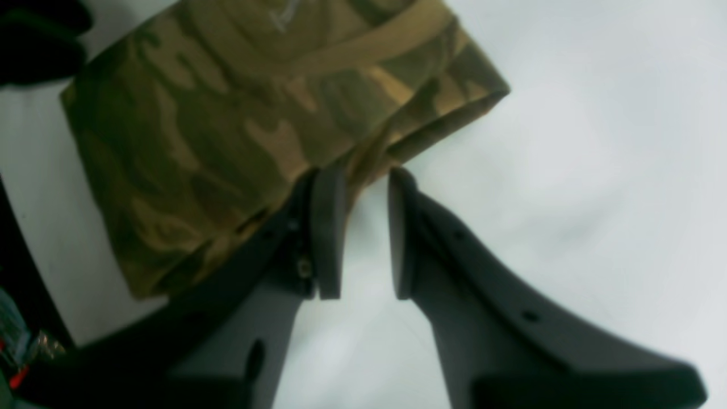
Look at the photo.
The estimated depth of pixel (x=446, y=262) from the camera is seven centimetres.
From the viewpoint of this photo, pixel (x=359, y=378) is nineteen centimetres away.
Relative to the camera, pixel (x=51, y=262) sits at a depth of twenty-two centimetres.
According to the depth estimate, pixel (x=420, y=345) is eighteen centimetres from the camera.
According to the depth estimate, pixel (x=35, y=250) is twenty-two centimetres from the camera.
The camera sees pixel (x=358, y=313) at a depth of nineteen centimetres.
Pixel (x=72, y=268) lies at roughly twenty-two centimetres from the camera.
